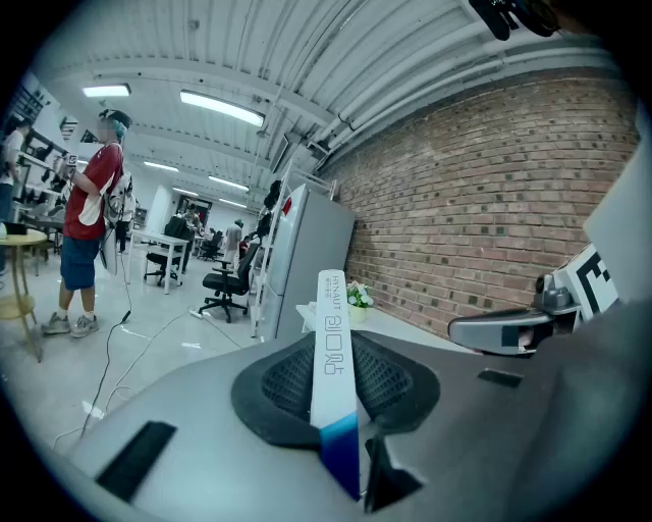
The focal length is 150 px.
**How far does the camera sit from point <338, 138> in meters?**
1.58m

**Can you estimate how far point <467, 298> is from point <394, 209> in meters?**
0.78m

**What's the straight distance from point <338, 138> over to point <198, 190> in meters?**
4.41m

**Determine whether point <355, 228> is positioned at a distance of less than 3m from the camera. Yes or no?**
yes

**Tell me how far it is between point <355, 228> and point <320, 261>. Measure in meters.**
0.50m

**point <394, 209> vs point <352, 284>, which is further away**
point <394, 209>

**Tell me the distance from the viewpoint to point <467, 298>. Measure in meters.**
0.60m

